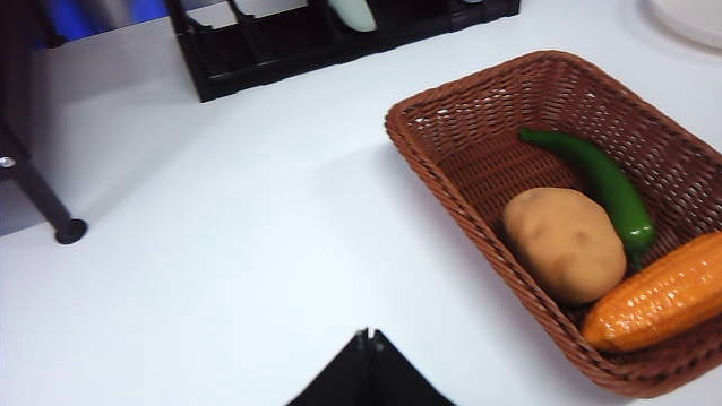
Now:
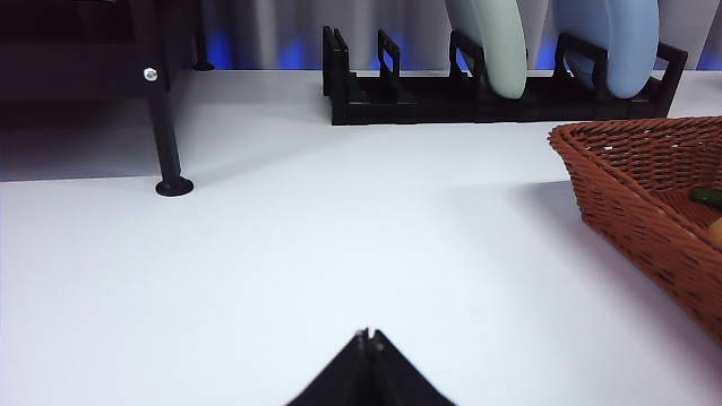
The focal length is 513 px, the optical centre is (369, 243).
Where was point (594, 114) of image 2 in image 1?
[451, 25]
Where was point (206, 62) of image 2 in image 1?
[57, 35]
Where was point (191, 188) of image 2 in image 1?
[86, 228]
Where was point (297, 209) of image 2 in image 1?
[185, 228]
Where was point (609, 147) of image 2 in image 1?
[443, 110]
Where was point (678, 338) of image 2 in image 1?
[493, 292]
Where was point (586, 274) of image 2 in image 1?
[430, 241]
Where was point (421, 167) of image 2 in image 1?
[291, 143]
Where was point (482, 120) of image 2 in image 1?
[345, 58]
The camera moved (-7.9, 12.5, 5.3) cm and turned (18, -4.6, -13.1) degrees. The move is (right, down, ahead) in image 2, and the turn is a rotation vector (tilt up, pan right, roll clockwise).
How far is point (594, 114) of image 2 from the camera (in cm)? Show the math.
Same point in image 1: (451, 25)
Lens distortion: small
Corrected for the turn = (451, 25) rotated by (-18, 4.6, 13.1) degrees = (514, 221)
Shift in y = 221 − 114 = 107 px
Pixels from centre = 221 − 243 = -22 px
Depth = (focal length × move down − pixels from centre × move ahead) / shift = (513 × 12.5 − (-22) × 5.3) / 107 = (6412.5 − (-116.6)) / 107 = 6529.1 / 107 = 61.0 cm
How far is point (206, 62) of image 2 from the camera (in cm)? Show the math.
Same point in image 1: (57, 35)
Lens distortion: small
Corrected for the turn = (57, 35) rotated by (-18, 4.6, 13.1) degrees = (165, 158)
Shift in y = 158 − 62 = 96 px
Pixels from centre = 158 − 243 = -85 px
Depth = (focal length × move down − pixels from centre × move ahead) / shift = (513 × 12.5 − (-85) × 5.3) / 96 = (6412.5 − (-450.5)) / 96 = 6863 / 96 = 71.5 cm
